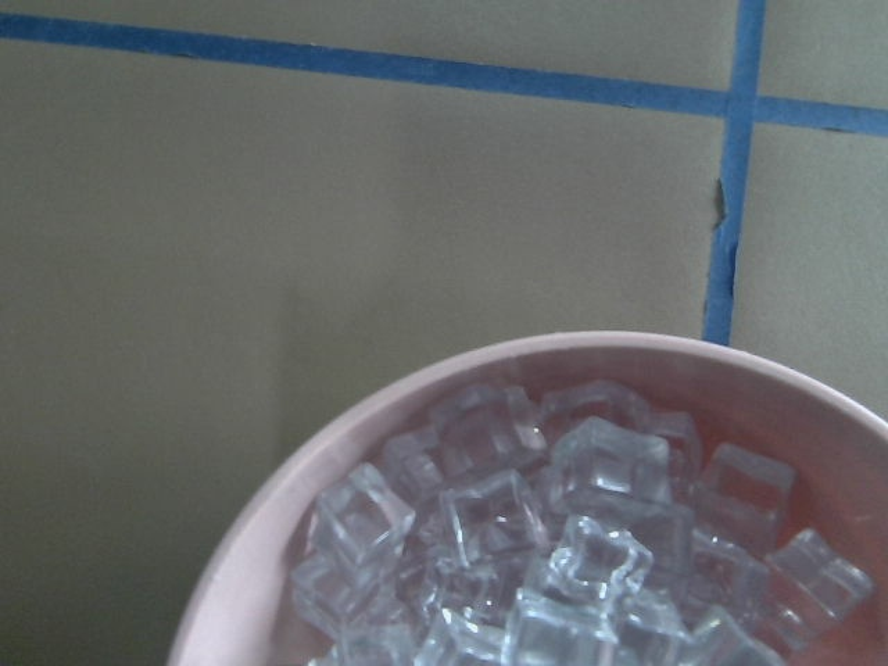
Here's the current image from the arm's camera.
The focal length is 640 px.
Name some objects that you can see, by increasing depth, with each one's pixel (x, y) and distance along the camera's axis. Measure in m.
1. clear plastic cube: [541, 630]; 0.161 m
2. pink bowl: [239, 612]; 0.163 m
3. clear plastic cube: [652, 632]; 0.169 m
4. clear plastic cube: [591, 564]; 0.172 m
5. clear plastic cube: [598, 453]; 0.175 m
6. clear plastic cube: [362, 526]; 0.180 m
7. clear plastic cube: [665, 530]; 0.180 m
8. clear plastic cube: [480, 426]; 0.181 m
9. clear plastic cube: [484, 593]; 0.181 m
10. clear plastic cube: [497, 515]; 0.182 m
11. clear plastic cube: [812, 588]; 0.184 m
12. clear plastic cube: [723, 575]; 0.184 m
13. clear plastic cube: [412, 461]; 0.184 m
14. clear plastic cube: [322, 595]; 0.185 m
15. clear plastic cube: [561, 411]; 0.187 m
16. clear plastic cube: [741, 496]; 0.187 m
17. clear plastic cube: [684, 461]; 0.190 m

